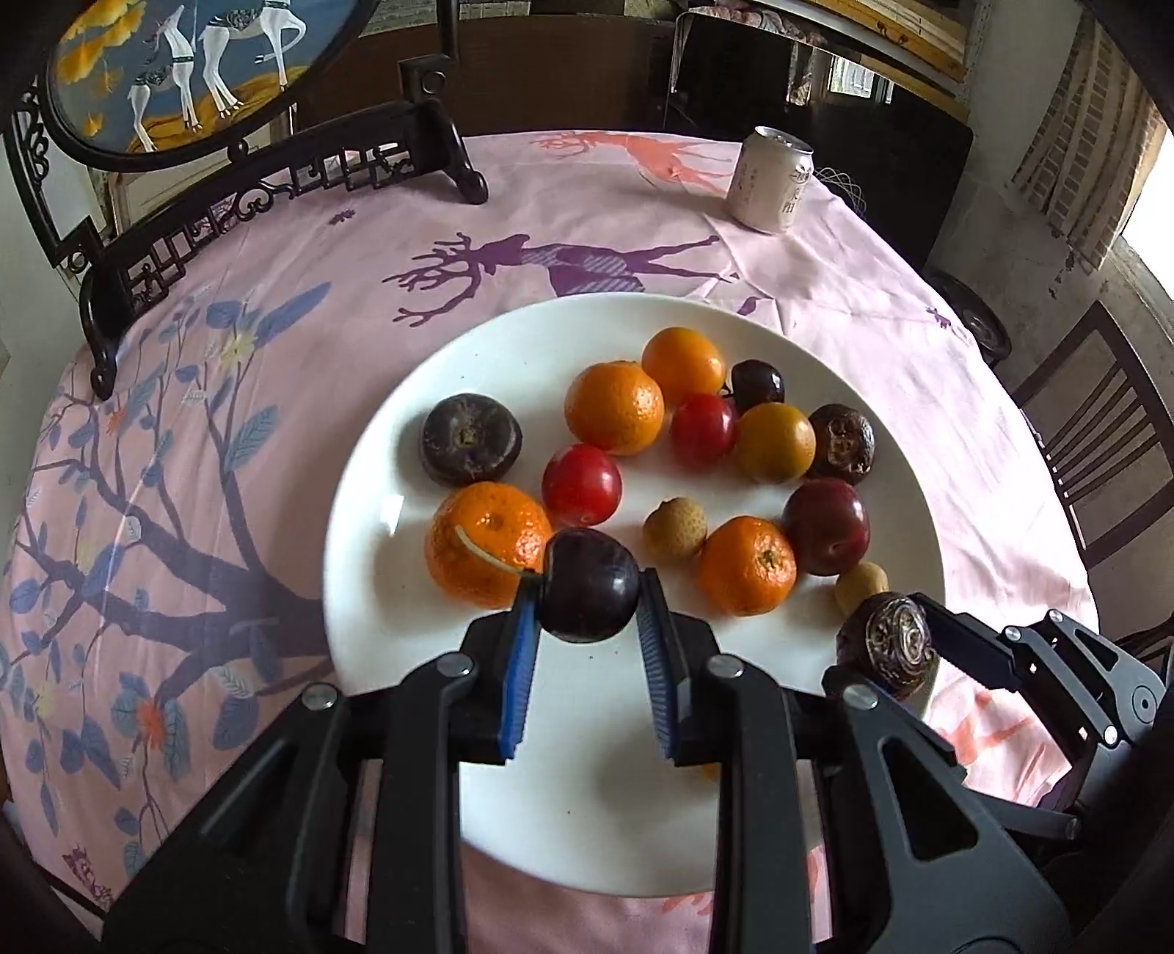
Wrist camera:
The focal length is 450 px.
Prompt: Imagine walking toward the camera from a point far beyond both objects along its line of sight. Which would you reach first, the dark patterned fruit at (845, 442) or the dark plum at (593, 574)?
Response: the dark patterned fruit

Prompt: If the photo were rotated 180 degrees, which side of the dark plum would the dark patterned fruit at (845, 442) be on, right or left?
Response: left

Prompt: To grab the dark patterned fruit at (845, 442) from the side while staying clear of the dark plum, approach from its right or left side, camera's view?
Response: right

Prompt: Would it be incorrect to say the dark patterned fruit at (845, 442) sits farther from the lens than the dark plum?
Response: no

